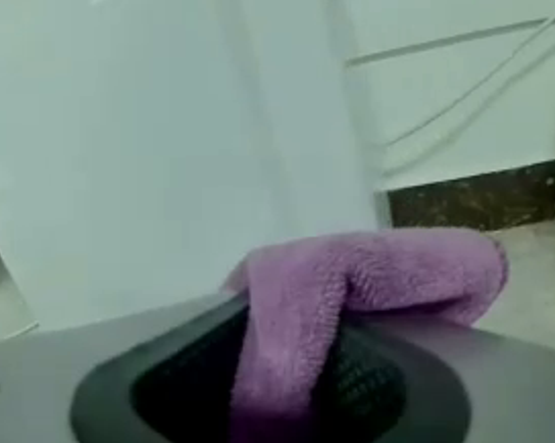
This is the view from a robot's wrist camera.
Estimate how far from the lens the spot at 415,148 is. Answer in a sentence.
The camera depth at the spot at 415,148 is 15.8 inches.

For this image, determine the depth of the spot at 547,174. Answer in a sentence.
The depth of the spot at 547,174 is 13.4 inches.

In this photo, does the spot at 494,27 lie less than 8 inches from the point the shot was taken from?
no

I'd like the distance from the camera to the spot at 468,170. Answer in a sentence.
The estimated depth of the spot at 468,170 from the camera is 15.1 inches.

Work out how far the spot at 519,41 is from the camera's viewpoint. Answer in a sentence.
The distance between the lens and the spot at 519,41 is 11.2 inches.

What's the camera depth reading for the spot at 517,50? Answer in a sentence.
From where the picture was taken, the spot at 517,50 is about 11.4 inches away.

Check: the spot at 545,80 nearer than 5 inches to camera?
no

How distant is the spot at 547,174 from the spot at 468,170? Answer in a sentence.
The real-world distance between the spot at 468,170 and the spot at 547,174 is approximately 4.5 inches.

